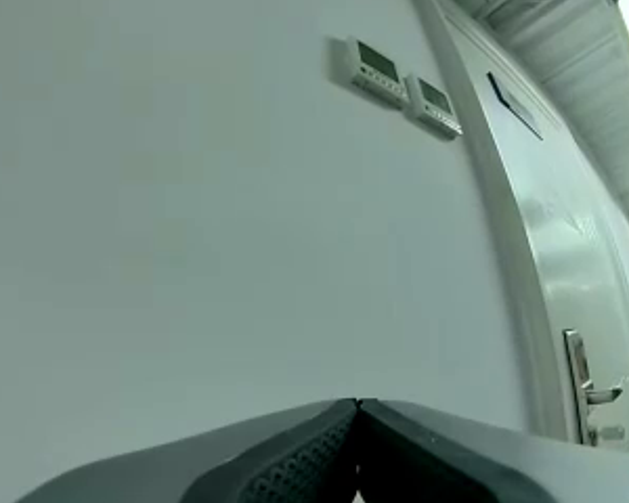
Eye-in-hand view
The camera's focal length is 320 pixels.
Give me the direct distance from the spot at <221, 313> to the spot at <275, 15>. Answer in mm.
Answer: 330 mm
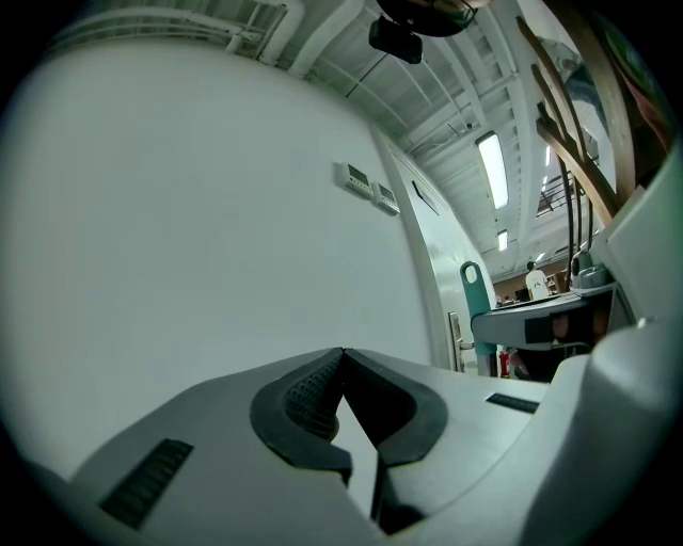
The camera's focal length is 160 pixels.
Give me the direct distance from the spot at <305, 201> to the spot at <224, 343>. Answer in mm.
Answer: 229 mm
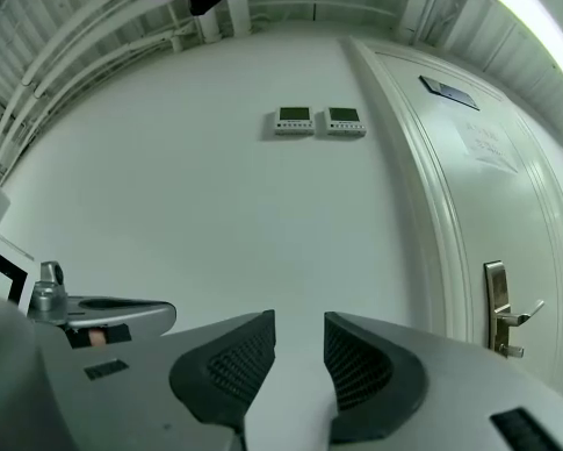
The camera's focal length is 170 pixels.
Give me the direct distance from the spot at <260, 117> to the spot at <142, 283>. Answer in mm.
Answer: 423 mm
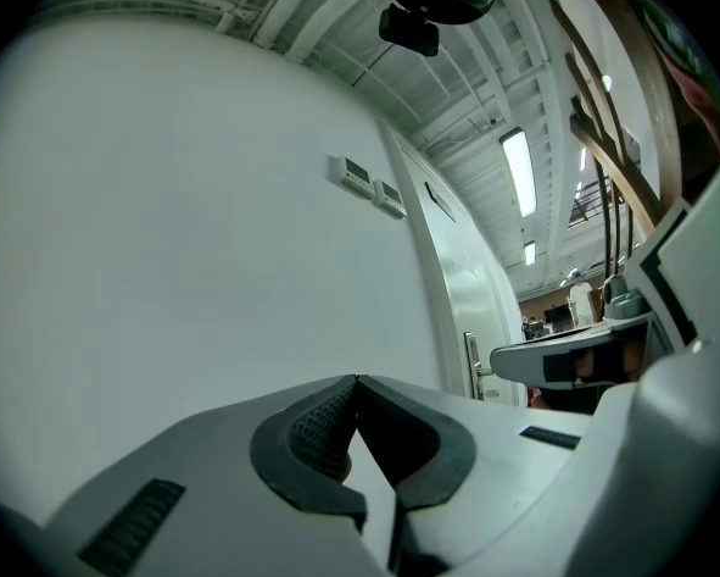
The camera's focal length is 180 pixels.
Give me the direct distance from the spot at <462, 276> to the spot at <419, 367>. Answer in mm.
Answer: 531 mm
